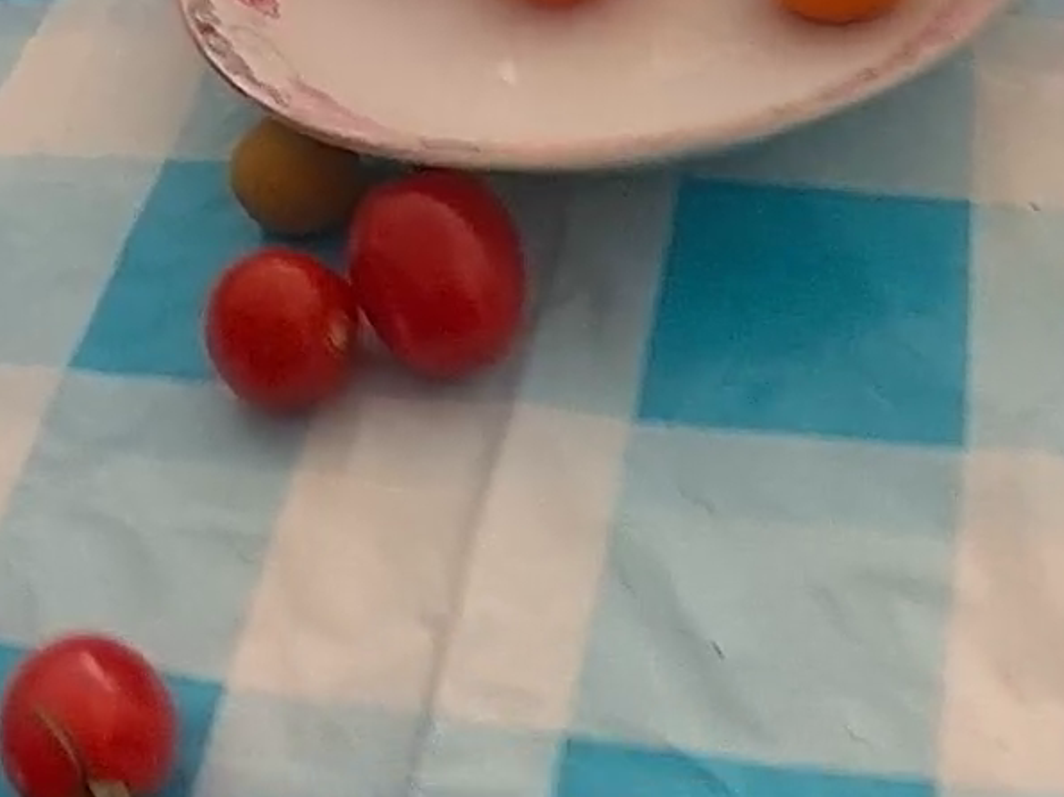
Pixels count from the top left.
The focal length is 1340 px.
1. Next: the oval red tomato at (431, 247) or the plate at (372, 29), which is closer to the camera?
The oval red tomato, by the look of it.
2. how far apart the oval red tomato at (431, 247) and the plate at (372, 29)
~84 mm
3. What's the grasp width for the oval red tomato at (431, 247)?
Roughly 29 mm.
